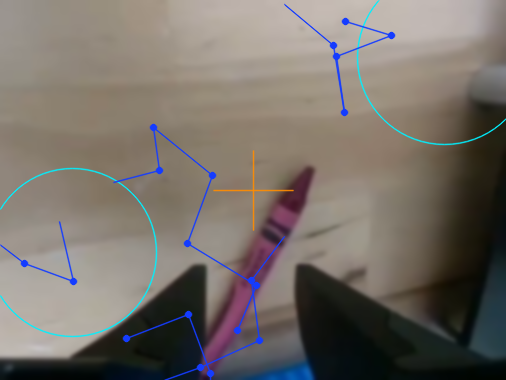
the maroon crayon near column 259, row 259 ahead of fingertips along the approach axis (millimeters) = 18
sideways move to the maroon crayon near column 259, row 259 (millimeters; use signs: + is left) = -3
